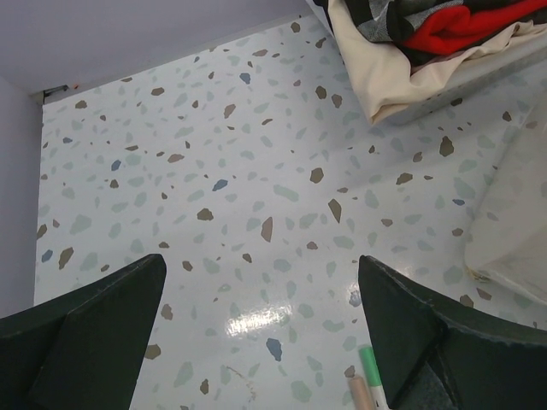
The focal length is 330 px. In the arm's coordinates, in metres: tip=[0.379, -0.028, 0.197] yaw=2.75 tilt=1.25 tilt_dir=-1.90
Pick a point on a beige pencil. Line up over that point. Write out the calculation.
Beige pencil: at (361, 397)
Spot straight below the gripper: (306, 308)
Error right in the picture ≈ 0.044 m
Error up in the picture ≈ -0.074 m
Picture right, in the arm's axes = (cos(yaw), sin(yaw)) = (cos(2.75), sin(2.75)) = (-0.924, 0.382)
Picture up, in the arm's axes = (-sin(yaw), cos(yaw)) = (-0.382, -0.924)
Move = error right × picture right + error up × picture up = 0.044 × (-0.924, 0.382) + (-0.074) × (-0.382, -0.924) = (-0.012, 0.085) m
New position = tip + move = (0.379, -0.028) + (-0.012, 0.085) = (0.367, 0.057) m
Distance to move = √((-0.012)² + 0.085²) = 0.086 m
Lined up already (within 0.02 m)? 0.086 ≥ 0.02, so no
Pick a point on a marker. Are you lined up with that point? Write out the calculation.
Marker: at (365, 352)
Spot straight below the gripper: (306, 308)
Error right in the picture ≈ 0.051 m
Error up in the picture ≈ -0.039 m
Picture right, in the arm's axes = (cos(yaw), sin(yaw)) = (cos(2.75), sin(2.75)) = (-0.924, 0.382)
Picture up, in the arm's axes = (-sin(yaw), cos(yaw)) = (-0.382, -0.924)
Move = error right × picture right + error up × picture up = 0.051 × (-0.924, 0.382) + (-0.039) × (-0.382, -0.924) = (-0.032, 0.056) m
New position = tip + move = (0.379, -0.028) + (-0.032, 0.056) = (0.347, 0.028) m
Distance to move = √((-0.032)² + 0.056²) = 0.064 m
Lined up (within 0.02 m)? 0.064 ≥ 0.02, so no
